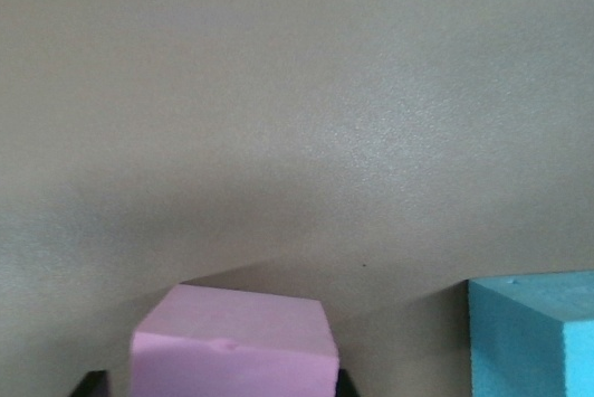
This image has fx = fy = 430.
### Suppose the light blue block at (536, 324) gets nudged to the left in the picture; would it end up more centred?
Yes.

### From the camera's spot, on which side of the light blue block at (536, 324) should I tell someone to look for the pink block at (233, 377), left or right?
Left.

